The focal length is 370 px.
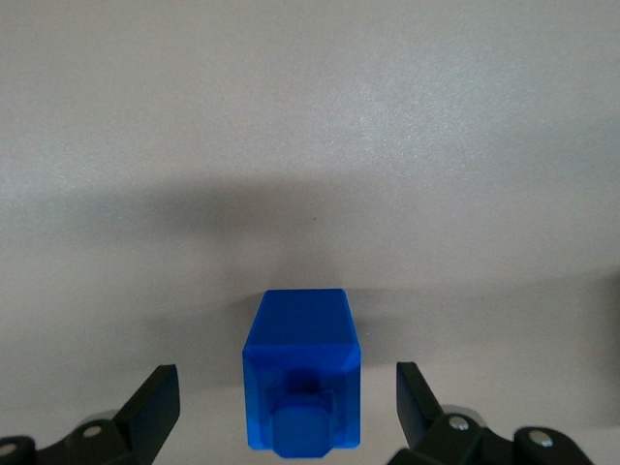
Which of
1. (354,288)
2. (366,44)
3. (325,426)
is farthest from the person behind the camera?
(354,288)

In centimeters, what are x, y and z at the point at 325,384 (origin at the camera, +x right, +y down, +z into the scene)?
(0.4, 5.9, 14.5)

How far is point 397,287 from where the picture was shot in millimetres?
211

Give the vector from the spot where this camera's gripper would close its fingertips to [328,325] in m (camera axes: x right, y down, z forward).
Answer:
(0.016, -0.013, 0.009)

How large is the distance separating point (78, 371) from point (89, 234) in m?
0.084

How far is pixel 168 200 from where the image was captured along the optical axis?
201 millimetres

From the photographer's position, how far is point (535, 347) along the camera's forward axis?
0.218 meters

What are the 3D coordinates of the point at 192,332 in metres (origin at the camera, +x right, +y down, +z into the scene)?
(-0.071, 0.058, 0.215)

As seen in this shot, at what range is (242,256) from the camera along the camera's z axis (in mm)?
207

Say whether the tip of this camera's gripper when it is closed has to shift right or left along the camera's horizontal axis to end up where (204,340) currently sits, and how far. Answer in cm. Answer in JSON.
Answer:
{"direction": "left", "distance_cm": 5.4}

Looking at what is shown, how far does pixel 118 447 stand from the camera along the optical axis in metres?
0.094

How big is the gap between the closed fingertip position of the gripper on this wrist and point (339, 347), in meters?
0.023

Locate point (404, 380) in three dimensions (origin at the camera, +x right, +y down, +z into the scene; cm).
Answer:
(3.0, 4.9, 12.3)

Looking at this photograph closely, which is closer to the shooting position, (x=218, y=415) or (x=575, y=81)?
(x=575, y=81)

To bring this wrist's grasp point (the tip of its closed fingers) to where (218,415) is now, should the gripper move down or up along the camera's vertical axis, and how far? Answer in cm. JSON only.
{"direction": "down", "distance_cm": 5.7}

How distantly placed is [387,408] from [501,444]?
0.141 m

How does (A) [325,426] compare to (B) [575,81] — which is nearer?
(A) [325,426]

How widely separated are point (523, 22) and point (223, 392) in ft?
0.853

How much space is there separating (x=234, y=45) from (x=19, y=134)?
0.123 m

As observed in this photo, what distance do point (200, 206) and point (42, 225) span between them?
8.8 cm

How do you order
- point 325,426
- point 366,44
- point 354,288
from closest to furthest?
point 325,426 < point 366,44 < point 354,288

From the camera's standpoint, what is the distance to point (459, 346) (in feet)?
0.714

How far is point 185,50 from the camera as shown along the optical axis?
0.617 ft

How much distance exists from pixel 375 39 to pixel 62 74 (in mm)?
161

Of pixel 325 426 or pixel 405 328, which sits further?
pixel 405 328

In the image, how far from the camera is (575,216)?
0.671 ft

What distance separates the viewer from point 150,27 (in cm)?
18.6
